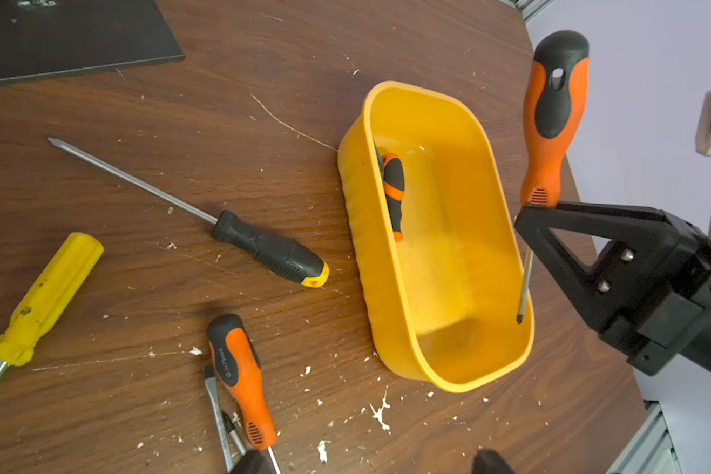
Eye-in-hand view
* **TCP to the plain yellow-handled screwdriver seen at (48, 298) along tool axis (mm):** 95
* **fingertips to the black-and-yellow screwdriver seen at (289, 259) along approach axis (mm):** 171
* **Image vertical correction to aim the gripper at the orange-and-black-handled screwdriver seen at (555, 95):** up
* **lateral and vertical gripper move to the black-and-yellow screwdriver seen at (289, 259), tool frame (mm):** 57 left / 39 down
